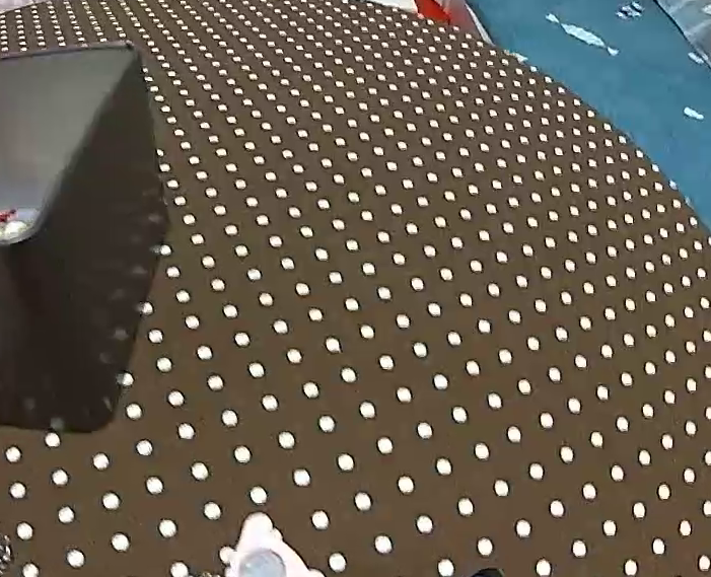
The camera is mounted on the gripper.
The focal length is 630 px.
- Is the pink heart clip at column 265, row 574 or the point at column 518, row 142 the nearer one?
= pink heart clip at column 265, row 574
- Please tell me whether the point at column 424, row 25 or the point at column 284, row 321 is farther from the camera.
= point at column 424, row 25
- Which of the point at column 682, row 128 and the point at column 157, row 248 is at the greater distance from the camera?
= point at column 682, row 128
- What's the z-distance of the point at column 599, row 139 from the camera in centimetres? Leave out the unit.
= 28.9
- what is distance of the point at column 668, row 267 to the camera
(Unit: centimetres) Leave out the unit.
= 22.8
